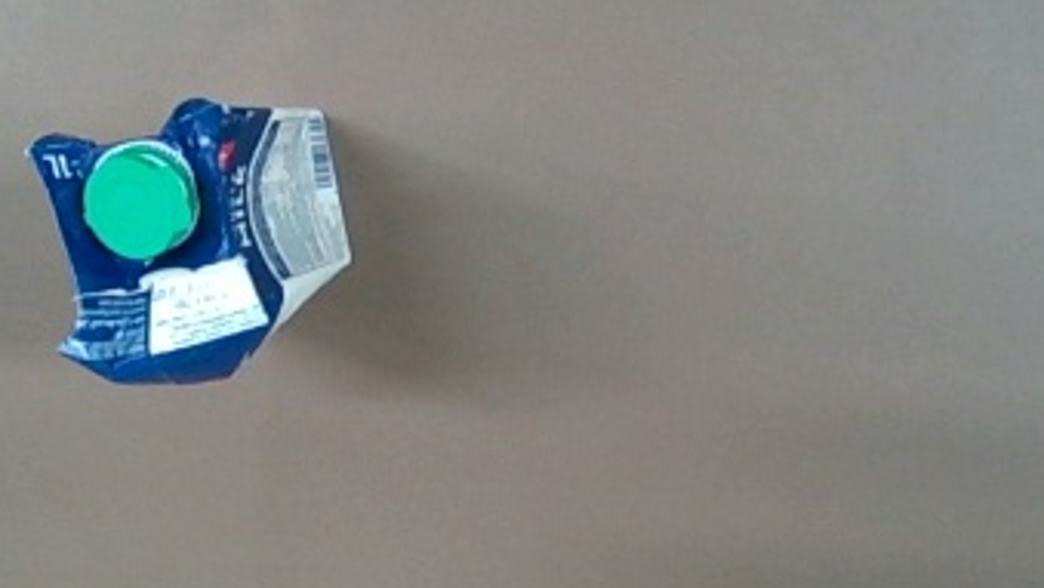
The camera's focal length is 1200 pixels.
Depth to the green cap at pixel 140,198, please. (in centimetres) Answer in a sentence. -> It's roughly 34.0 cm from the lens.
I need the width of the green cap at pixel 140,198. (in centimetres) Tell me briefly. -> 3.4 cm
